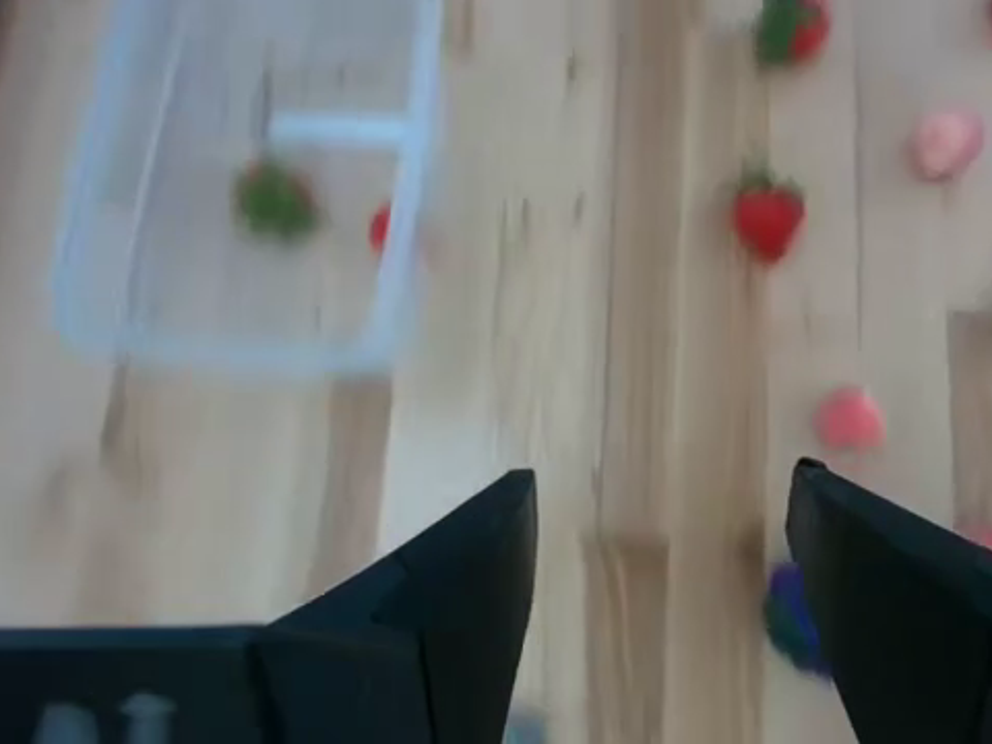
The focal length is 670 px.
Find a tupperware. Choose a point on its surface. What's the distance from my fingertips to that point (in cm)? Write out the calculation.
Where the fingertips would meet: at (657, 496), depth ≈ 11.0 cm
Tupperware: at (238, 207), depth ≈ 32.0 cm
Forward = object depth − fingertip depth = 32.0 − 11.0 = 21.0 cm
Right of the fingertips ≈ -18.2 cm
Down from the fingertips ≈ -10.1 cm
Distance = √(forward² + right² + down²) = √(21.0² + (-18.2)² + (-10.1)²) = 29.6 cm
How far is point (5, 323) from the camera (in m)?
0.31
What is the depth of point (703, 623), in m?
0.29
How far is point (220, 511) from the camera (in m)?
0.30
